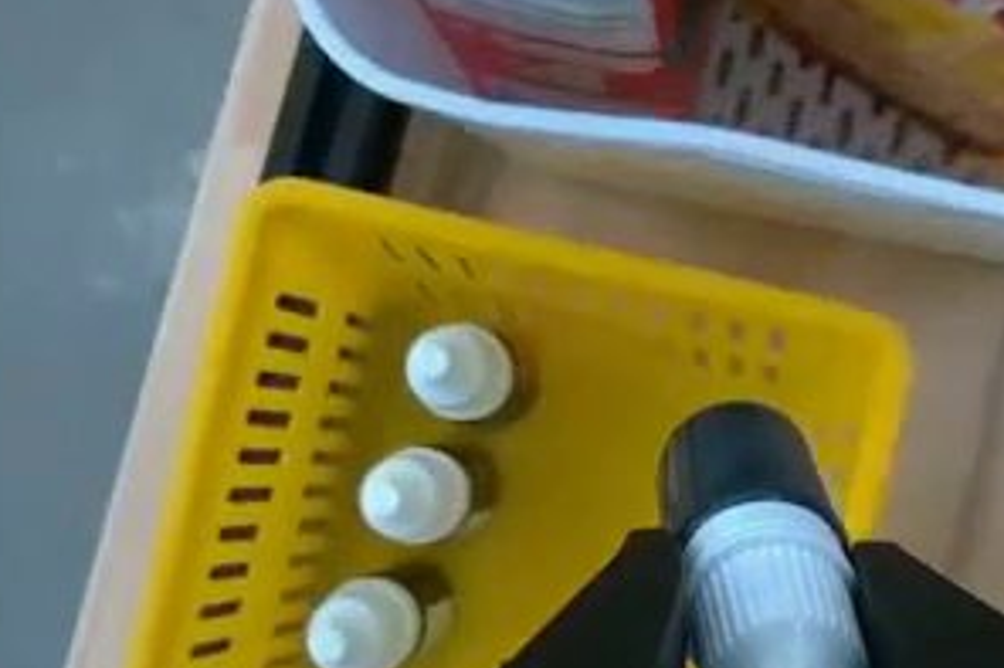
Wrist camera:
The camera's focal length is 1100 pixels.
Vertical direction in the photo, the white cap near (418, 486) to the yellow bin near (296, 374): up.
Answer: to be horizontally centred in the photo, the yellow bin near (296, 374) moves right.
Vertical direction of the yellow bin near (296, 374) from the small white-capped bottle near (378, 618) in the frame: up
